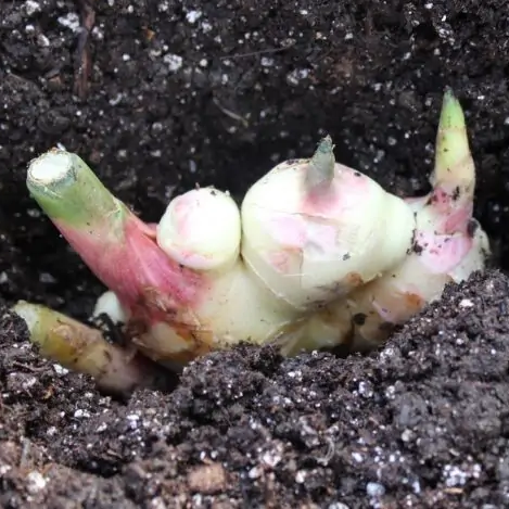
<question>Before I do anything, I need to know how wide the green tip of sprout near x=453, y=145 is. No need to be exact. Don't use digits.</question>
<answer>eight millimetres</answer>
<question>The green tip of sprout near x=453, y=145, length end to end? No need to be exact. Don't use digits.</question>
<answer>twenty-three millimetres</answer>
<question>In the real world, how long is the sprouting ginger root? No need to be exact. Don't use digits.</question>
<answer>one hundred thirteen millimetres</answer>
<question>Not the pixel distance, the real one: how far is the sprouting ginger root near x=266, y=256 from the green tip of sprout near x=453, y=145? No need to be exact. Don't use digits.</question>
<answer>fifty-four millimetres</answer>
